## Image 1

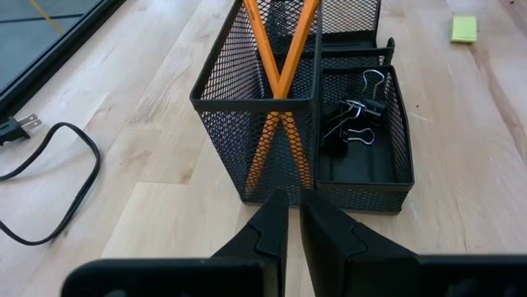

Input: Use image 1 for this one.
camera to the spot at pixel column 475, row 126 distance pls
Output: 19.8 cm.
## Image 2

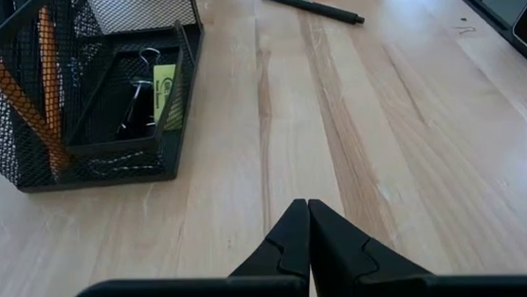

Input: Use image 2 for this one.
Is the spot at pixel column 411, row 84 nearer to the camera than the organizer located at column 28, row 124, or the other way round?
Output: The organizer located at column 28, row 124.
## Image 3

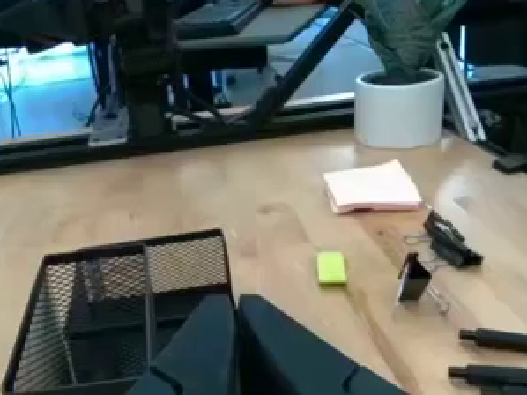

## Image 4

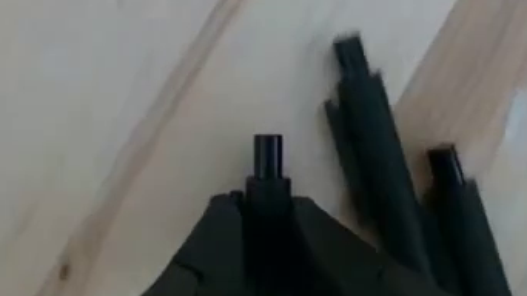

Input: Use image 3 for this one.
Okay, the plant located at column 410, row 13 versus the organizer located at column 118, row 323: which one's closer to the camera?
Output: The organizer.
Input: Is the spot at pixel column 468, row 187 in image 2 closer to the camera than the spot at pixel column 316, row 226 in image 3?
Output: Yes.
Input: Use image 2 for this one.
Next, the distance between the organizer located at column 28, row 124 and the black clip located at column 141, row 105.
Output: 6.8 cm.
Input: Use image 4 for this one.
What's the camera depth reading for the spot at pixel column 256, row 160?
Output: 10.3 cm.
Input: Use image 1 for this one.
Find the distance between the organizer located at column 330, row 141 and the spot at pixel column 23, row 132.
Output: 31.0 cm.
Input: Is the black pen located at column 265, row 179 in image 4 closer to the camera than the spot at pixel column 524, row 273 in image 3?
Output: Yes.
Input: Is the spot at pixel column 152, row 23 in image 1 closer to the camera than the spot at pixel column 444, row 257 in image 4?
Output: No.
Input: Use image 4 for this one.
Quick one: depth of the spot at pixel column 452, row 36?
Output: 11.0 cm.
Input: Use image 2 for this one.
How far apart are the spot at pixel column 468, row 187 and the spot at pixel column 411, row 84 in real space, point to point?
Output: 10.3 cm.
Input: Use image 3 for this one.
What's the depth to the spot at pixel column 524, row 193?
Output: 54.6 cm.
